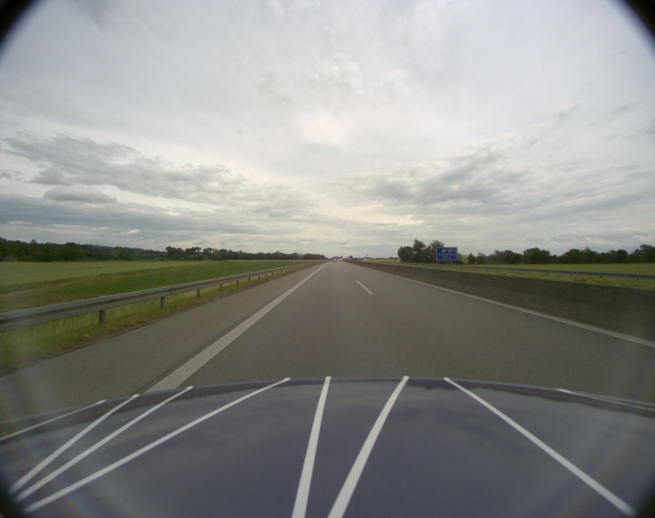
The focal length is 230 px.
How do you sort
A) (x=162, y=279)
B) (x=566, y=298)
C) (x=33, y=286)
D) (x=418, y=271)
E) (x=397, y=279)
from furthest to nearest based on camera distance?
(x=162, y=279) > (x=33, y=286) > (x=397, y=279) > (x=418, y=271) > (x=566, y=298)

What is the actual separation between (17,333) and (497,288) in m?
11.8

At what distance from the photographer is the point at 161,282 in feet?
109

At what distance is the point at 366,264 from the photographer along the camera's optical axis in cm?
3988

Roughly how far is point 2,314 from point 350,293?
2227 cm

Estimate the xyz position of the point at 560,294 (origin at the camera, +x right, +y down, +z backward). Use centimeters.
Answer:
(583, 83, -579)

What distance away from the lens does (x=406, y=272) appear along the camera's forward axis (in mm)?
18021

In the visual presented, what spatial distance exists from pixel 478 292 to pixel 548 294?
8.72ft

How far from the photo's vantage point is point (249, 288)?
1310 cm

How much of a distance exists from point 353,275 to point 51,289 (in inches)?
1259

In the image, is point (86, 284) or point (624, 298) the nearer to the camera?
point (624, 298)

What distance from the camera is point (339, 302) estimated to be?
8.56m

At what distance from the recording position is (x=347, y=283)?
15.1m

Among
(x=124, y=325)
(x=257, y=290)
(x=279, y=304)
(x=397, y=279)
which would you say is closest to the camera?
(x=124, y=325)

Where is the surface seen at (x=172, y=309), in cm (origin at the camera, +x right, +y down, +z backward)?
(-514, 156, -754)

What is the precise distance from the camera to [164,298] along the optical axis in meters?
7.19

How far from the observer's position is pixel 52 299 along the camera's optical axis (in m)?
18.9

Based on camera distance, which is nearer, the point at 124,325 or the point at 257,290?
the point at 124,325

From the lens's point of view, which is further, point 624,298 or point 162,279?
point 162,279

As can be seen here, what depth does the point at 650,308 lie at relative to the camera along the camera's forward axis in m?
4.16

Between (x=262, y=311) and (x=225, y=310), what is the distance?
4.42 feet

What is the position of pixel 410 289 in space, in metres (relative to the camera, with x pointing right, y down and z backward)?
(4.12, 1.41, -11.56)

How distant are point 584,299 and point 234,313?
9124 mm
